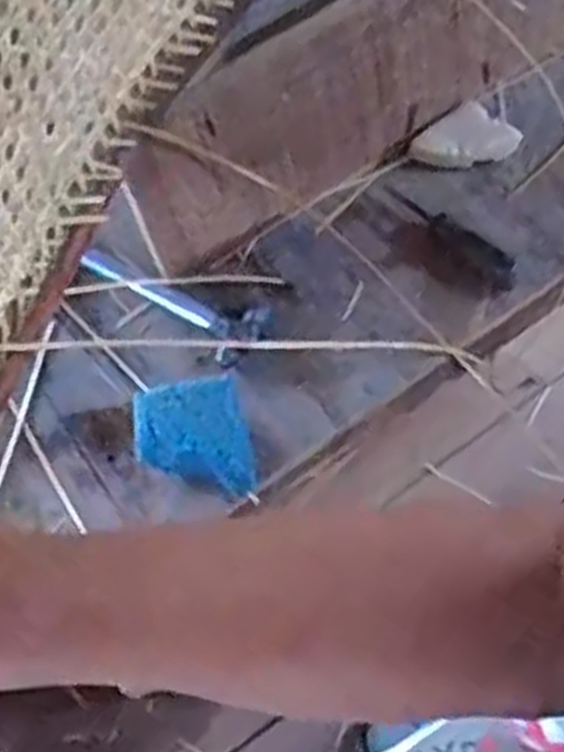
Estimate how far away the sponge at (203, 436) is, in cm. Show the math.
Endpoints: (133, 437), (251, 437)
Real size: about 8.4 cm
Size in pixels = 251 - 133 = 118 px
Focal length: about 980 px
Distance = focal length * real size / size in pixels = 980 * 8.4 / 118 = 69.8 cm
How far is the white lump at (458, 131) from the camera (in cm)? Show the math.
Endpoints: (407, 156), (522, 136)
Real size: about 9.4 cm
Size in pixels = sqrt((522 - 407)^2 + (156 - 136)^2) = 117 px
Distance = focal length * real size / size in pixels = 980 * 9.4 / 117 = 78.7 cm
